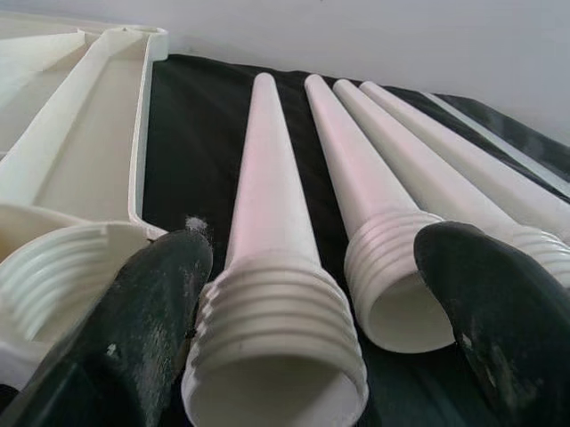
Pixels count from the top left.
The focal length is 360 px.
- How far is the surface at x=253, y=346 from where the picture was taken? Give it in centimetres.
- 9.5 cm
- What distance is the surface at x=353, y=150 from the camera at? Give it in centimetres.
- 24.6 cm
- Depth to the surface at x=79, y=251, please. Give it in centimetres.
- 11.9 cm
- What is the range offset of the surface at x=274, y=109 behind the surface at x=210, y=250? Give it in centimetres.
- 21.7 cm
